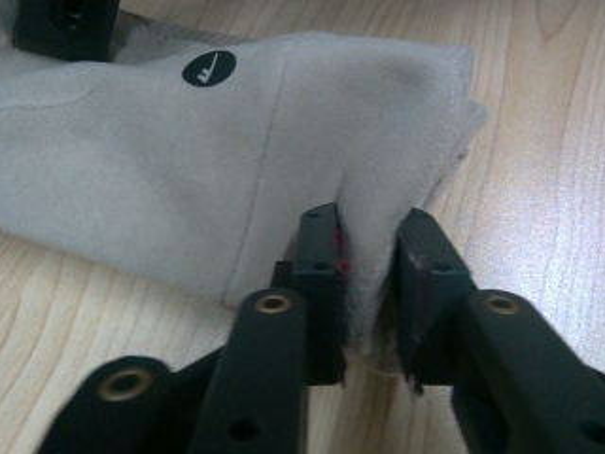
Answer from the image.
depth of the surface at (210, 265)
around 0.105 m
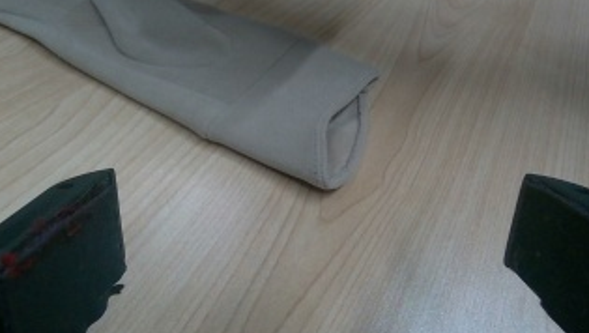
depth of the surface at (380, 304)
around 0.134 m
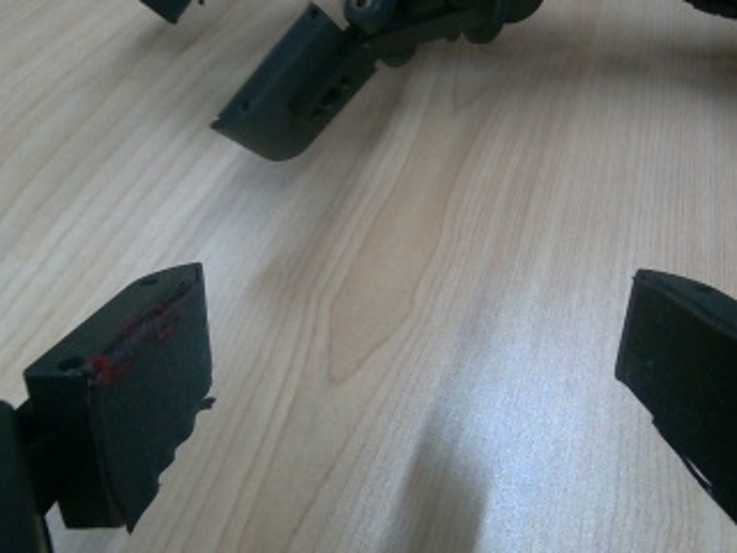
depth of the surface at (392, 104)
around 0.202 m
